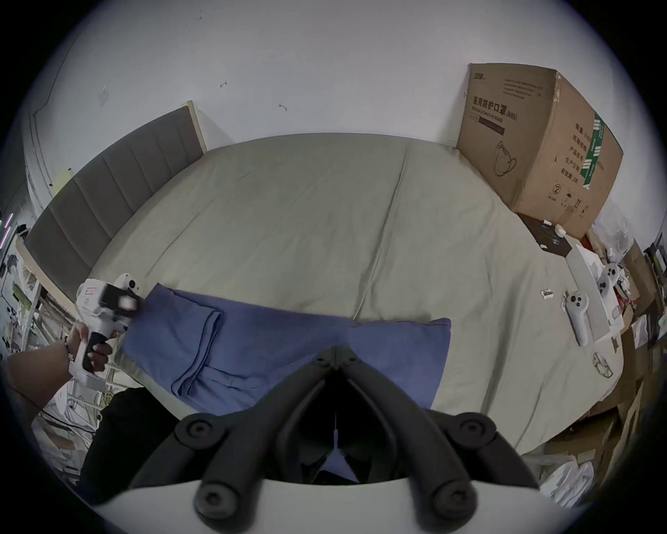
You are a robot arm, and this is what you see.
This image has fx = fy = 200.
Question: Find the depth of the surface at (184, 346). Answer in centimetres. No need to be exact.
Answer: 22 centimetres

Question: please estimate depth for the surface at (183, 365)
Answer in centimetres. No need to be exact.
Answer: 20 centimetres

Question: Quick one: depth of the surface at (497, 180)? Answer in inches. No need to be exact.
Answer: 20 inches

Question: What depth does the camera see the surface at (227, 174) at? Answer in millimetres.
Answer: 619 millimetres

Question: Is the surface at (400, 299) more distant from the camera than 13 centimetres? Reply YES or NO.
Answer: YES

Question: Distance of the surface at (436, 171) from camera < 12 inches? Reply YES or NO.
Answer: NO

